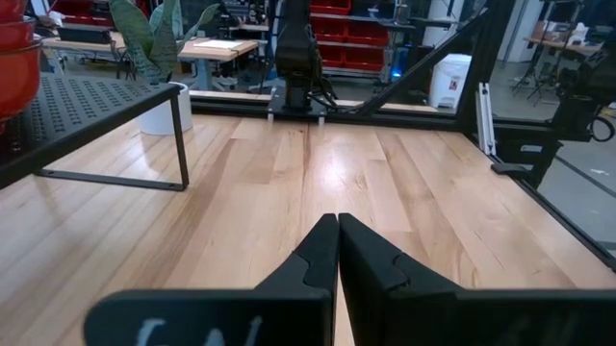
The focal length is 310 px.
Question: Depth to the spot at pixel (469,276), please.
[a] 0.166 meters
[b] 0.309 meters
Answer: [b] 0.309 meters

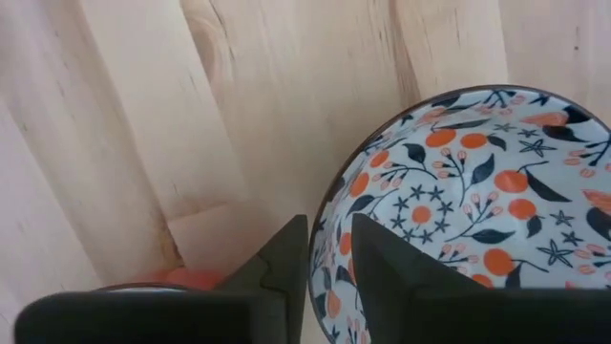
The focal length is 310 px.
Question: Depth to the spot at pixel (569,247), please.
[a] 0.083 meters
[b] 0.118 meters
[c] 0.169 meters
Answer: [b] 0.118 meters

